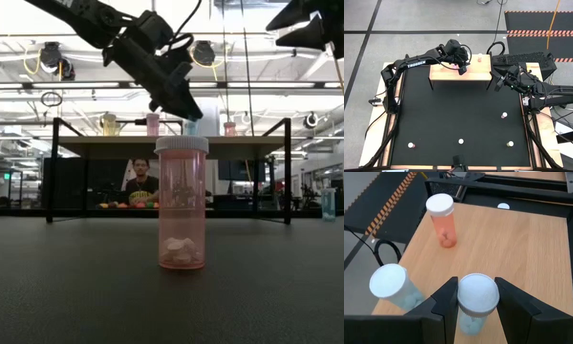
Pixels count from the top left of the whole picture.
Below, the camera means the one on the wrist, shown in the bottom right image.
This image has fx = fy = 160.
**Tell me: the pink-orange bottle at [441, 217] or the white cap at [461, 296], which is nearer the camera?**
The white cap

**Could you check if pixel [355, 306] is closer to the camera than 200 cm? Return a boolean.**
True

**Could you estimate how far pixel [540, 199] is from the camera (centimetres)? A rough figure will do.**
43 cm

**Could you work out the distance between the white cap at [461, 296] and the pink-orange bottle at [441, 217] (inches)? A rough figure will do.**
3 in

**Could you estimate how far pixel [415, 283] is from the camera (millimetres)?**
175 mm

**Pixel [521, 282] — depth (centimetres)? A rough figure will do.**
17 cm

